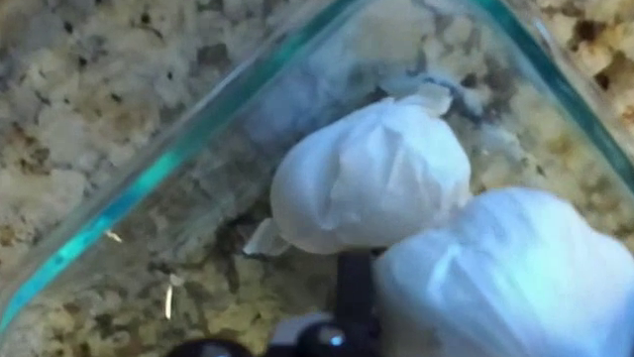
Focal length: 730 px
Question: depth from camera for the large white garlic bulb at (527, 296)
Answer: 13.0 cm

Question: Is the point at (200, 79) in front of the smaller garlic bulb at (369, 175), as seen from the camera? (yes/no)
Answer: no

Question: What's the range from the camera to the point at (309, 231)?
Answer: 19.2 cm

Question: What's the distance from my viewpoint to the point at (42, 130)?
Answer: 24.3 cm

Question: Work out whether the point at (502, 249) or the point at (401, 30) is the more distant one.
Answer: the point at (401, 30)

